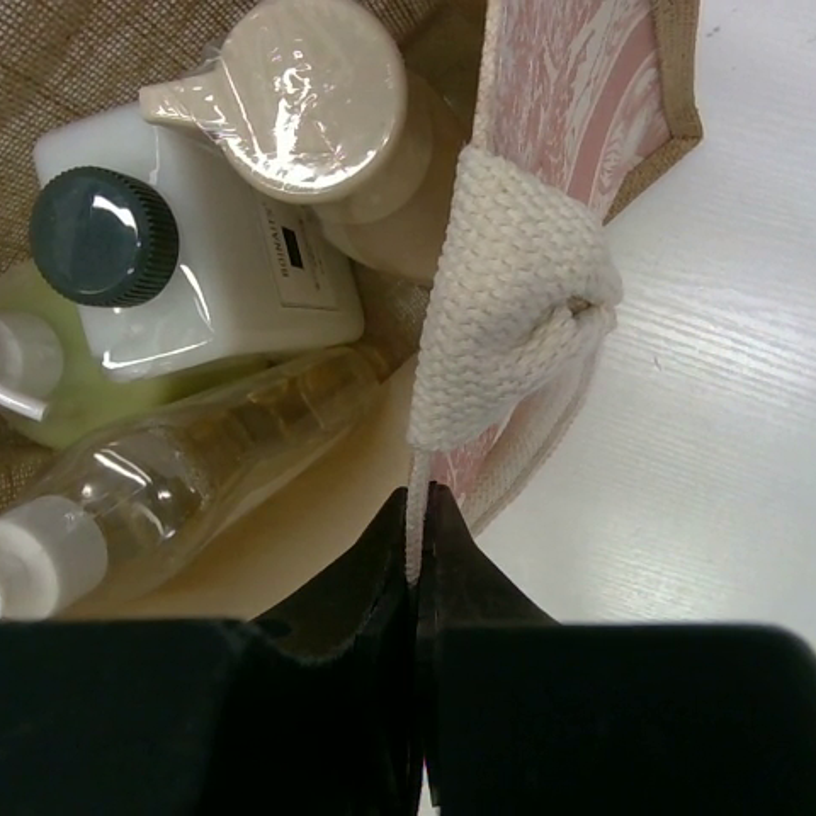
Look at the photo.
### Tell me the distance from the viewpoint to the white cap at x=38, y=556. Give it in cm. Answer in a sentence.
The distance between the lens and the white cap at x=38, y=556 is 16.7 cm.

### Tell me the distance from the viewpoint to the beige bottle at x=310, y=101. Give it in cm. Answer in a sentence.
The distance between the lens and the beige bottle at x=310, y=101 is 14.5 cm.

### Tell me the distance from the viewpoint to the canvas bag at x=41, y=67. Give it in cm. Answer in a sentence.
The distance between the lens and the canvas bag at x=41, y=67 is 20.2 cm.

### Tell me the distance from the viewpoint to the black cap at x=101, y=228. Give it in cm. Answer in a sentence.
The distance between the lens and the black cap at x=101, y=228 is 16.0 cm.

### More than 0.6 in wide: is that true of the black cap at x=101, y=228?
Yes

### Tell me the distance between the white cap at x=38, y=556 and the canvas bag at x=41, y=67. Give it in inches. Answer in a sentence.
The segment joining the white cap at x=38, y=556 and the canvas bag at x=41, y=67 has a length of 5.8 in.

